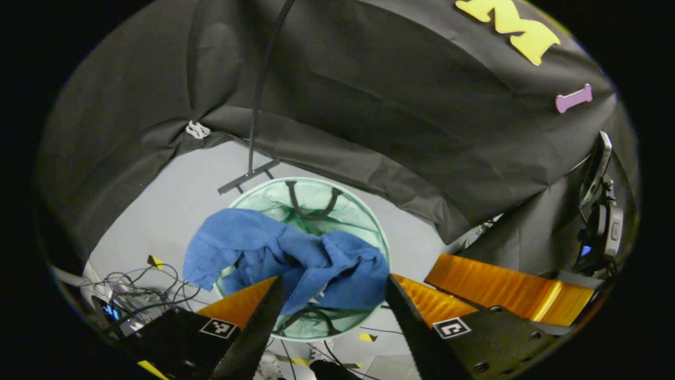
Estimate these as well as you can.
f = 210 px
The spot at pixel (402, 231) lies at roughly 0.933 m from the camera.
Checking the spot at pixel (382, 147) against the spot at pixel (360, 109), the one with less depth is the spot at pixel (360, 109).
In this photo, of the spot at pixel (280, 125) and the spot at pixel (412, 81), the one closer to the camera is the spot at pixel (412, 81).
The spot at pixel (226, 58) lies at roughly 0.484 m from the camera.
